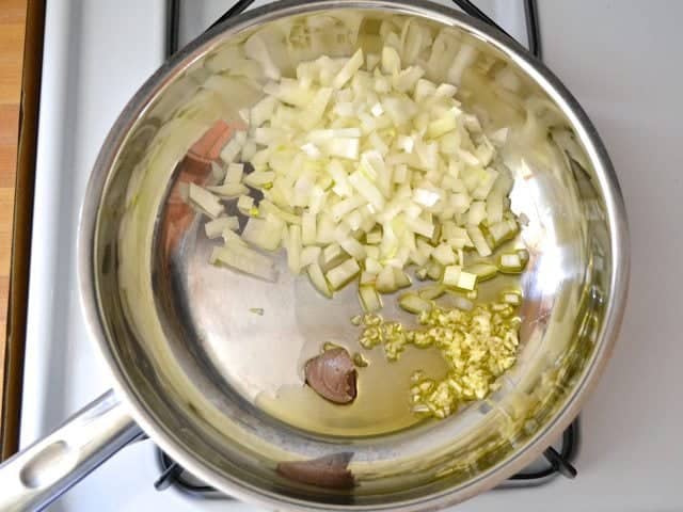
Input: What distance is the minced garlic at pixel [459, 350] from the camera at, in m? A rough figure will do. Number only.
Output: 0.48
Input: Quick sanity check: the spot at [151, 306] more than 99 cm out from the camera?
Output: no
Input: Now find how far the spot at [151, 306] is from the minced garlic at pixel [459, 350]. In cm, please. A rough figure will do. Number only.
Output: 13
